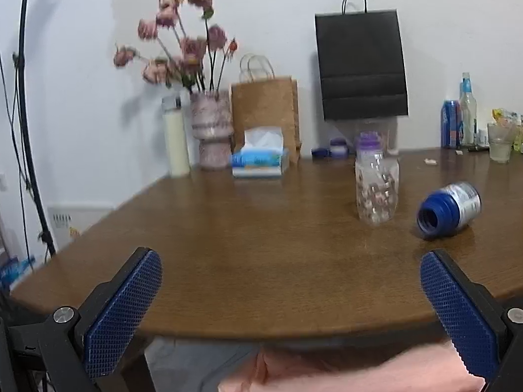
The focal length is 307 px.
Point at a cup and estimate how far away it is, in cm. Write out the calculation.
Location: (375, 196)
Endpoints: (356, 191), (398, 191)
Size in pixels = 398 - 356 = 42 px
Actual size ≈ 6.4 cm
Depth = focal length × actual size / size in pixels = 307 × 6.4 / 42 = 46.8 cm
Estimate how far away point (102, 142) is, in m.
1.039
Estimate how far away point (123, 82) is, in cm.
99.3
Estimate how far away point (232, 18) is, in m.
0.945
